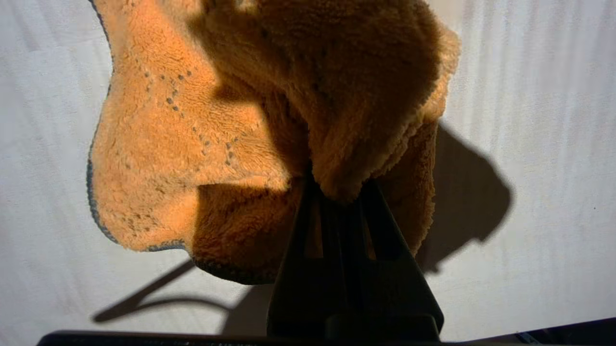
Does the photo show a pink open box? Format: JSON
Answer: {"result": false}
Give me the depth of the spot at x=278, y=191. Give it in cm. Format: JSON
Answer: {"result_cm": 12.9}
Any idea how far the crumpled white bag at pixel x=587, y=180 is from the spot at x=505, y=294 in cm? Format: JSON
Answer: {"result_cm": null}
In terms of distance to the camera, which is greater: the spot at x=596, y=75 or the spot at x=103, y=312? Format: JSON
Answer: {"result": "spot at x=103, y=312"}
